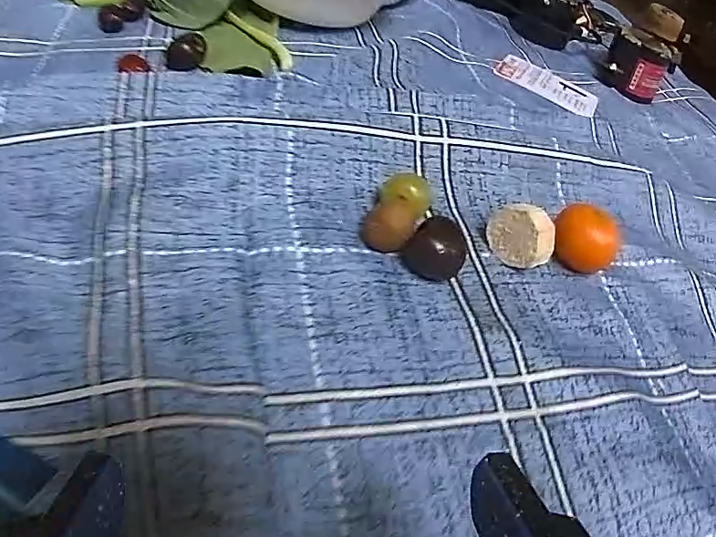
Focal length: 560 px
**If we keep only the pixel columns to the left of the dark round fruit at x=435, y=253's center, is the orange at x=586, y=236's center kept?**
no

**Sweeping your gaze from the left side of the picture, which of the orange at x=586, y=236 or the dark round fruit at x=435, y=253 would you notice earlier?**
the dark round fruit

